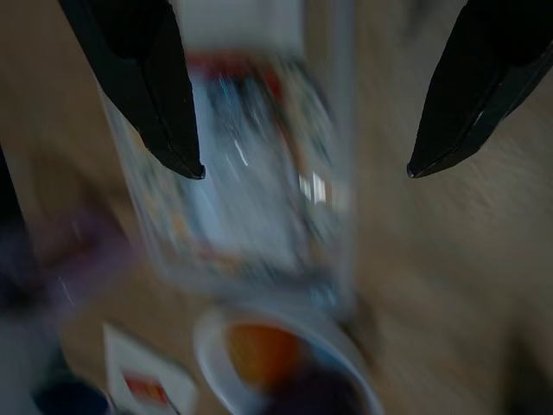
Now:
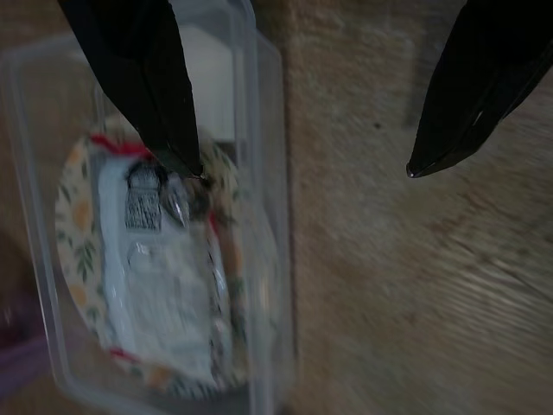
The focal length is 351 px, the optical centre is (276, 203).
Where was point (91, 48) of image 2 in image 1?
on the gripper
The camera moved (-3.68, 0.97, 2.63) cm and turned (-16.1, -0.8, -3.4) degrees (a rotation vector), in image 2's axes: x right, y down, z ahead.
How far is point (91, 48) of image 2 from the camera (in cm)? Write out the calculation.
Match in image 1: it moves with the camera, so can't triangulate
Depth by eye ≈ 6.4 cm
